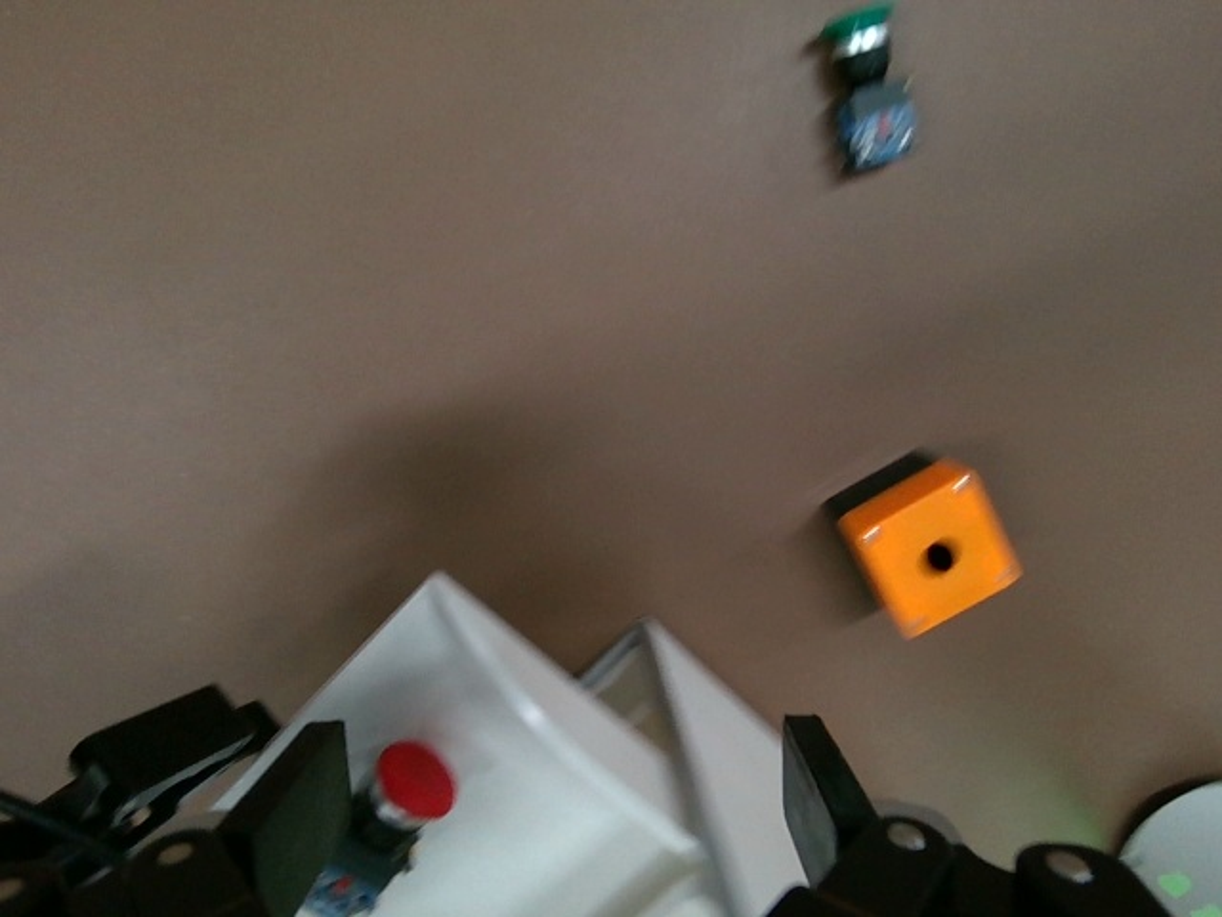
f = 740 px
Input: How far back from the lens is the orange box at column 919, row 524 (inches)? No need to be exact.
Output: Depth: 17 in.
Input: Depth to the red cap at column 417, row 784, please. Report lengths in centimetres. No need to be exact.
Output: Roughly 31 cm.
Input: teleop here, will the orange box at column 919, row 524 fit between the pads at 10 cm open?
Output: Yes.
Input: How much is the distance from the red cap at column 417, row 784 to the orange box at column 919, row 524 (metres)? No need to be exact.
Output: It's about 0.30 m.
